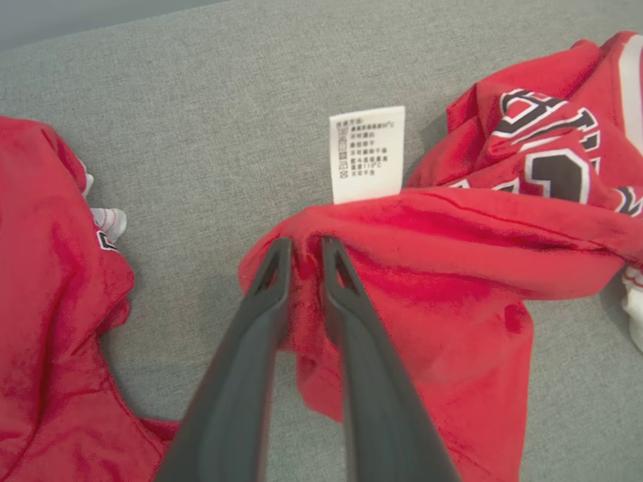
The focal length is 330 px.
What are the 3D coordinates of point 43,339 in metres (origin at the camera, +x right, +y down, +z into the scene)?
(-0.136, 0.048, 0.147)

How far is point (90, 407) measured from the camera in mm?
163

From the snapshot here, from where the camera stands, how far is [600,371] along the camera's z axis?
235 mm

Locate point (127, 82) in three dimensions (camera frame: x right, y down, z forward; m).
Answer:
(-0.135, -0.111, 0.211)

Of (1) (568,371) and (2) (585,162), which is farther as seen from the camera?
(1) (568,371)

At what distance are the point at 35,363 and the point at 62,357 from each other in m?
0.012

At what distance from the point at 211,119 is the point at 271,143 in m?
0.044

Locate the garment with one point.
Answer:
(456, 268)

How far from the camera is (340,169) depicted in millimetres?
119

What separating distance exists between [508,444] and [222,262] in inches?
7.88

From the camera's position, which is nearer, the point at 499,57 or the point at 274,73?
the point at 274,73

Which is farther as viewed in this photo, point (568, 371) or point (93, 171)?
point (568, 371)

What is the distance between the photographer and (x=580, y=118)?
181 millimetres

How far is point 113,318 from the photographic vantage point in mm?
179

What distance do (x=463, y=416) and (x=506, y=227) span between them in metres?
0.111

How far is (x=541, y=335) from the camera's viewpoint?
0.748 feet

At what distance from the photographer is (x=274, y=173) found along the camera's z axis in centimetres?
21.2

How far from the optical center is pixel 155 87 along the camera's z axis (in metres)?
0.213
